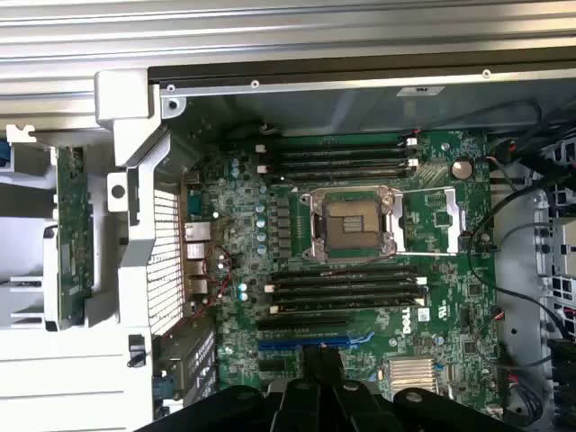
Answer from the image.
In the comparison between point column 483, row 115 and point column 44, row 194, the closer to the camera is point column 483, row 115.
The distance from the camera to the green rectangular gpu card at pixel column 74, row 234 is 31.5cm.
The direct distance between point column 189, row 197 and the green rectangular gpu card at pixel column 74, row 234 works out to 10.7cm.
The depth of point column 533, row 274 is 35.9cm.
distance from point column 435, row 351 to point column 44, row 194 is roughly 42.4cm
The segment joining point column 480, row 257 and point column 559, row 341 has a length of 10.8cm.
In this image, the depth of point column 189, row 197 is roughly 35.0cm.
Taking depth into account, point column 533, row 274 and point column 483, row 115 are 17.7cm apart.
